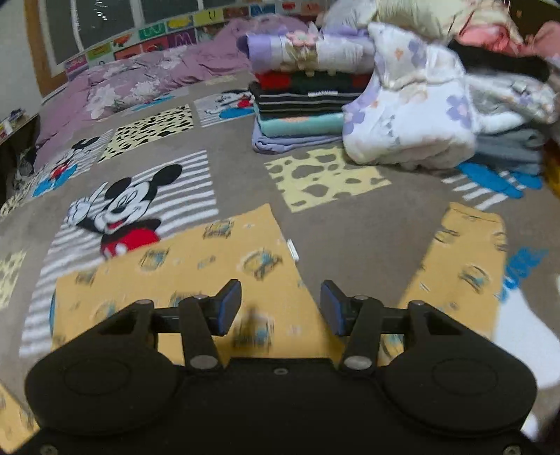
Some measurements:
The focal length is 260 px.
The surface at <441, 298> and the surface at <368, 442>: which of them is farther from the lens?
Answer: the surface at <441, 298>
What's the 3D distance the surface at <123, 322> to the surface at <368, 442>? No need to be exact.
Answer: roughly 8 cm
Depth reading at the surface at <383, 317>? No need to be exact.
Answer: roughly 9 cm
